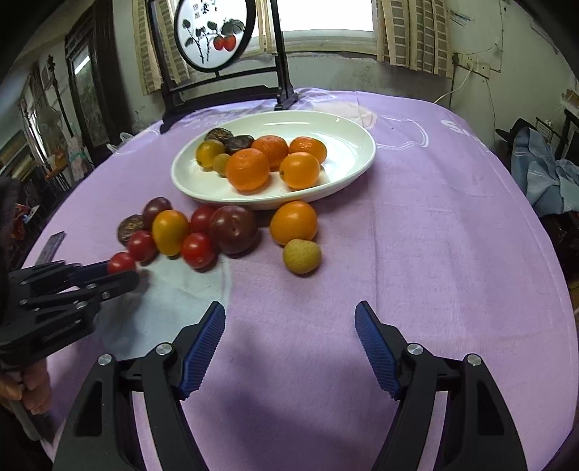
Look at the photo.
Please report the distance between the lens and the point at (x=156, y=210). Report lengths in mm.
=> 192 millimetres
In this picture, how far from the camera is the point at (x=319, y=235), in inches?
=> 7.4 inches
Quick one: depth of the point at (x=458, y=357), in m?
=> 0.104 metres
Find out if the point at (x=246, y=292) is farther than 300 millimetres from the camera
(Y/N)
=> N
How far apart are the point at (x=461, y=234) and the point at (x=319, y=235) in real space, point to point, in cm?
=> 14.0 centimetres
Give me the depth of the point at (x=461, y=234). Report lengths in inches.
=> 6.6 inches
